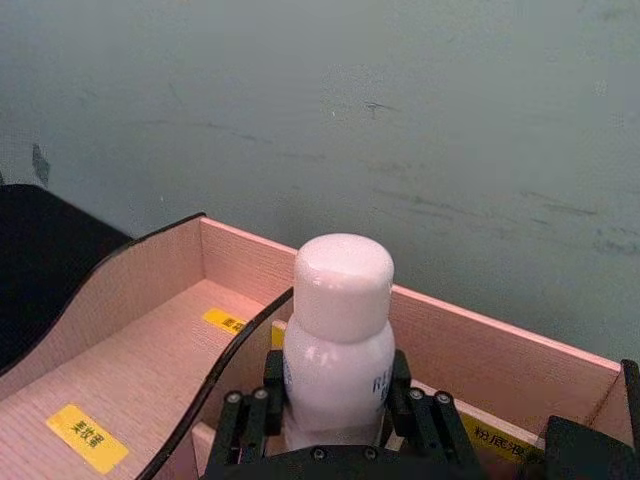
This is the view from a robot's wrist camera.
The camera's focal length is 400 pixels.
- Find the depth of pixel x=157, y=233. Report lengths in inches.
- approx. 10.6 inches
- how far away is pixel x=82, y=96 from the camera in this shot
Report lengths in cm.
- approx. 49.9 centimeters
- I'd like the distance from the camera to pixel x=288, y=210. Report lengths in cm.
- approx. 36.0 centimeters
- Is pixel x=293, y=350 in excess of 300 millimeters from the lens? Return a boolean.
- false
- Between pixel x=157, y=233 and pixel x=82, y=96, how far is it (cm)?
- approx. 34.8 centimeters
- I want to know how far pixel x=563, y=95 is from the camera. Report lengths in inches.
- approx. 8.2 inches
